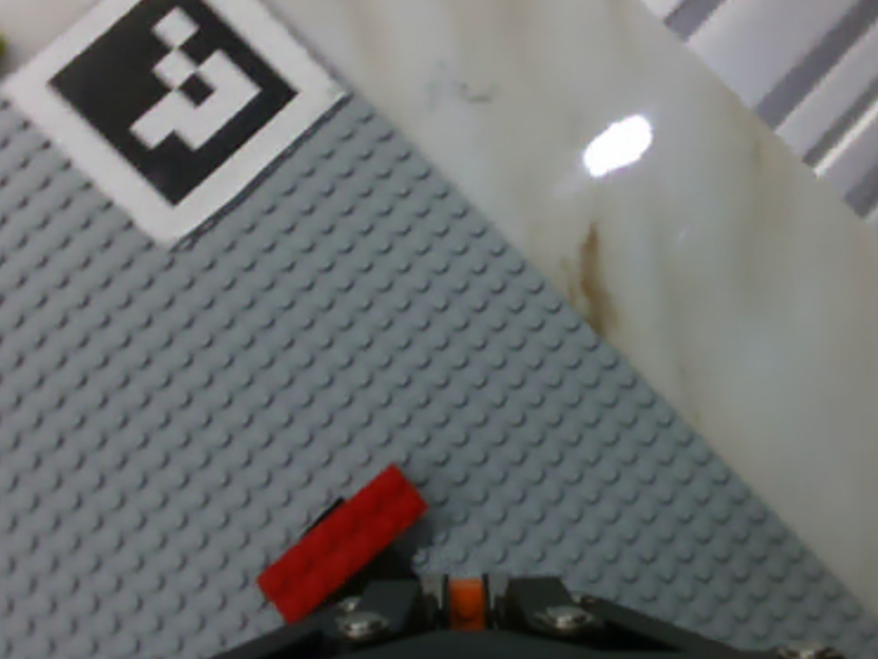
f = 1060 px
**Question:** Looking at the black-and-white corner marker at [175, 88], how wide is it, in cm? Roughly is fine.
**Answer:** ~7 cm

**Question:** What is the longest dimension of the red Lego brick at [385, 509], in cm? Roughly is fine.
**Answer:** ~5 cm

